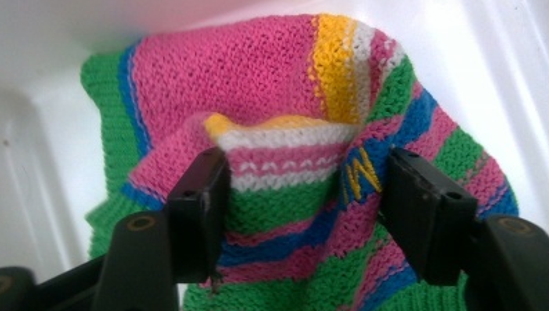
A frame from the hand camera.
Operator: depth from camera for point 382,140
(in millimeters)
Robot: 87 mm.
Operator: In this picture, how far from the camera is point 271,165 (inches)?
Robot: 3.3 in.
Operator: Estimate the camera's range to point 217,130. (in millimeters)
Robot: 90 mm.
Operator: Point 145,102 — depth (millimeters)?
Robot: 111 mm.
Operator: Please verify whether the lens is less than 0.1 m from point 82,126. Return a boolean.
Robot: False
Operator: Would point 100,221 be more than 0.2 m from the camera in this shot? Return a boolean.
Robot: False
